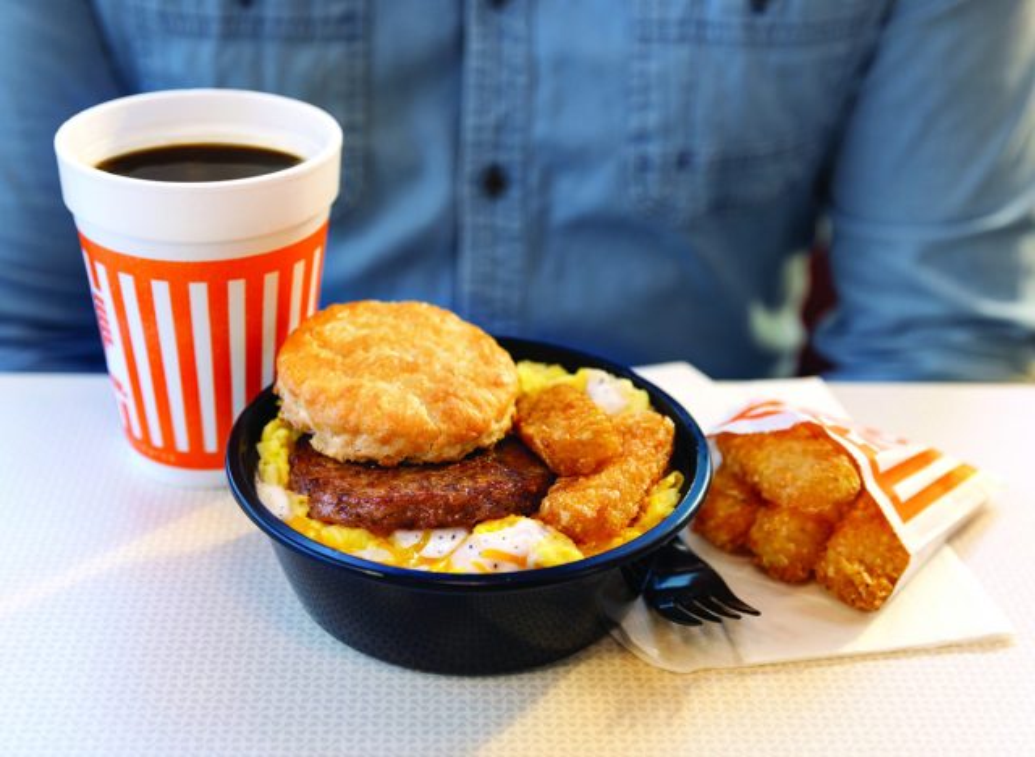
width of the orange striped cup (meters) ... 0.091
distance camera to the orange striped cup (meters) ... 0.615
the orange striped cup longest visible dimension (meters) ... 0.148
the scrambled egg maximum length (meters) ... 0.138
